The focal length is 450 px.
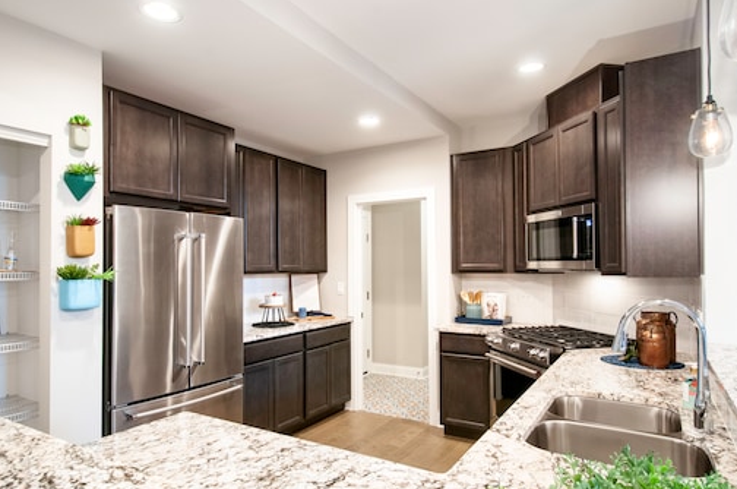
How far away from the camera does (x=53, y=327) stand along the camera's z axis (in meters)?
2.09

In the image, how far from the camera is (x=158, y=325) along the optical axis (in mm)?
2560

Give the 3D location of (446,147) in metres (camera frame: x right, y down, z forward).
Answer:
(0.70, -0.88, 4.16)

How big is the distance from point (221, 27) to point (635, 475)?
7.58 ft

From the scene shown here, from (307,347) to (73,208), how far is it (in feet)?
7.36

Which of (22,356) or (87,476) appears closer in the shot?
(87,476)

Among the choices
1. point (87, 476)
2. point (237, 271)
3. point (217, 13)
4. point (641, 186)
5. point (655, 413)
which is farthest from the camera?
point (237, 271)

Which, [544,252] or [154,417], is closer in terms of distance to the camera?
[154,417]

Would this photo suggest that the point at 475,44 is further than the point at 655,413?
Yes

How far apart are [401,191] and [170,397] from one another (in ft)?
8.83

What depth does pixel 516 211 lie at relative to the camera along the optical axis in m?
3.77

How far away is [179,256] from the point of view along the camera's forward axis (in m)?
2.70

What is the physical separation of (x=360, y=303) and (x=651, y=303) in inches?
129

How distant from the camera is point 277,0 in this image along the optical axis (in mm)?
2175

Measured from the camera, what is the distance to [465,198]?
13.3 feet

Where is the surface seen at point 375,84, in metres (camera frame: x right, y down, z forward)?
(0.04, -1.05, 3.01)

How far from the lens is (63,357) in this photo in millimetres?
2117

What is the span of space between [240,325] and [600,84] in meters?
2.82

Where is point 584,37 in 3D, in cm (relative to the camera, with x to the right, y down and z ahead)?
(122, -117, 267)

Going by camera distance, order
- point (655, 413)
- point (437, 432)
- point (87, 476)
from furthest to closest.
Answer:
point (437, 432) > point (655, 413) > point (87, 476)

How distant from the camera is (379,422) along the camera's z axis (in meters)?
4.16

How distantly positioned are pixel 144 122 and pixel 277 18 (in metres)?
1.14

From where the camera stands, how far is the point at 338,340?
4.33m
